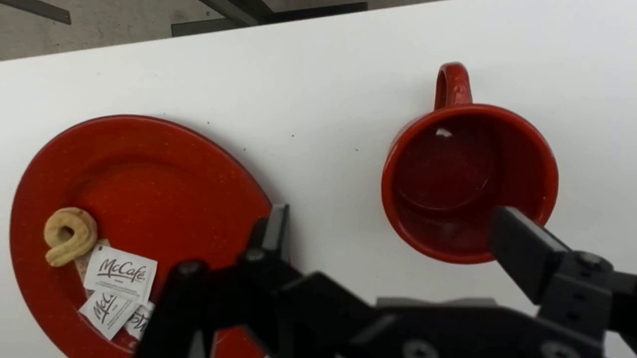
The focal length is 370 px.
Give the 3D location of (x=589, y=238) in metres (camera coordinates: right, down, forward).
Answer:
(0.204, 0.044, 0.275)

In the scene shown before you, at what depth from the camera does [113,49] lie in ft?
1.002

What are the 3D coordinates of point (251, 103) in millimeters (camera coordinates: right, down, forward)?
(-54, -62, 296)

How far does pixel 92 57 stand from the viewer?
0.310m

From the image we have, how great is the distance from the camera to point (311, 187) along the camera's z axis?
30.1cm

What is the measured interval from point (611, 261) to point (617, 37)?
162 mm

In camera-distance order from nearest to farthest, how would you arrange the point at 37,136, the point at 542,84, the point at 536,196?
1. the point at 536,196
2. the point at 542,84
3. the point at 37,136

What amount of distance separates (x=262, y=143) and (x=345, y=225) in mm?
97

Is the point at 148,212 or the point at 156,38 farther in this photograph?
the point at 156,38

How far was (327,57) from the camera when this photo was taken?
0.280 meters

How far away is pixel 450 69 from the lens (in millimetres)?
240

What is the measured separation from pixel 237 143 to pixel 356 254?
13.6 centimetres

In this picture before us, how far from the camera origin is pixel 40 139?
1.093 ft

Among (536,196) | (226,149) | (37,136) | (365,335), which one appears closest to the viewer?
(365,335)

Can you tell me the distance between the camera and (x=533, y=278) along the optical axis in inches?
5.14

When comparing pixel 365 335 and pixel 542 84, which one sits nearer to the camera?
pixel 365 335

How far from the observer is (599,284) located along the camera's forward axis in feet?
0.339

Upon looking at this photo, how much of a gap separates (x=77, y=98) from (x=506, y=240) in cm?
34.7

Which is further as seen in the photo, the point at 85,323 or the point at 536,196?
the point at 85,323

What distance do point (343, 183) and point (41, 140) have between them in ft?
0.912

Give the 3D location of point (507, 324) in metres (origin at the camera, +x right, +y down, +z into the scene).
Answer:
(0.047, 0.036, 0.090)

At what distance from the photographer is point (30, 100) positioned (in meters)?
0.327

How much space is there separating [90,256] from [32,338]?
0.438 ft
